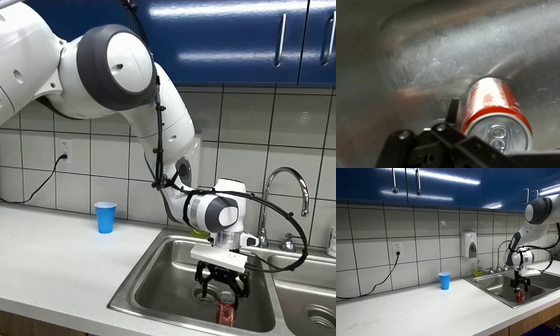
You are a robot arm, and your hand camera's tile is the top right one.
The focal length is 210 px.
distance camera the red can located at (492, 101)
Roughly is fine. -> 17 centimetres
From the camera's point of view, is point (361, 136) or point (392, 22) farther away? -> point (392, 22)
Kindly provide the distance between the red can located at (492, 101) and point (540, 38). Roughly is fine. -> 11 centimetres
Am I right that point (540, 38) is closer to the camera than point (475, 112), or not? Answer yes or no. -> no
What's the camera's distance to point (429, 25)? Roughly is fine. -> 25 centimetres
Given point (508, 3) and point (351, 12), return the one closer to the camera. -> point (351, 12)
